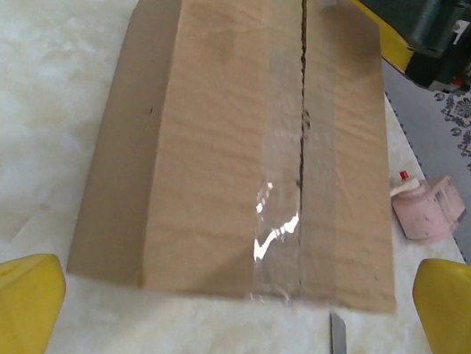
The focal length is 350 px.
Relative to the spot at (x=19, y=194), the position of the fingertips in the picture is lower.
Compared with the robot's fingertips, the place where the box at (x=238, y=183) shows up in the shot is higher.
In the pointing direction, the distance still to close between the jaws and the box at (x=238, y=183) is 5 cm.
